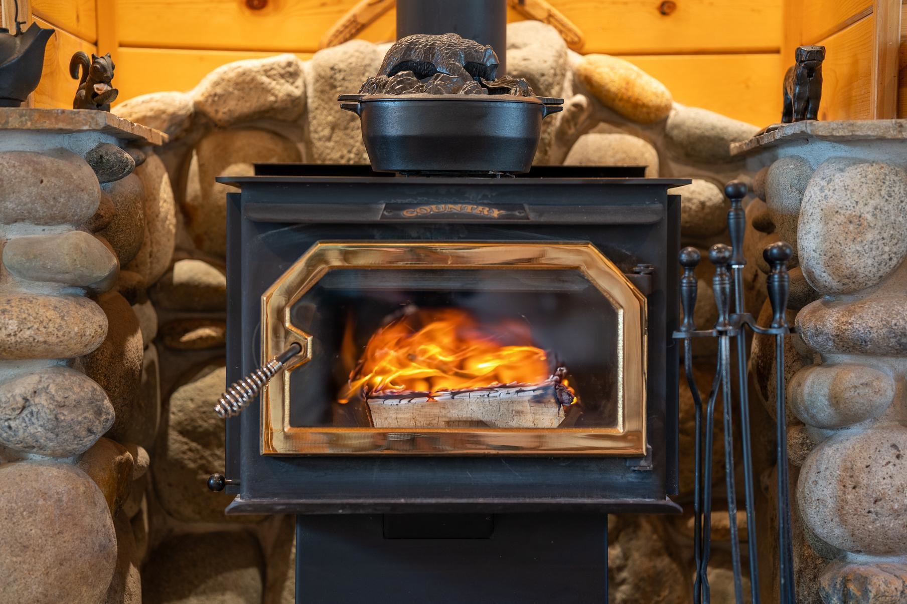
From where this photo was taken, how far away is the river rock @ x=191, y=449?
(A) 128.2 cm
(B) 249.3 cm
B
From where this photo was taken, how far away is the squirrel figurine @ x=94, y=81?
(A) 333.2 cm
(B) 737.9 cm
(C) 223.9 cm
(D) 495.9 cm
C
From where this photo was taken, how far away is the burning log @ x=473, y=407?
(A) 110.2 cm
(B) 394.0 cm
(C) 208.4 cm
C
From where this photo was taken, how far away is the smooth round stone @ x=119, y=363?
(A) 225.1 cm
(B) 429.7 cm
A
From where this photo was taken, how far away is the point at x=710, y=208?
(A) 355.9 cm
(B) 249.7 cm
B
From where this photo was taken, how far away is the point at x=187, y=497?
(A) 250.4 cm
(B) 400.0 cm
A
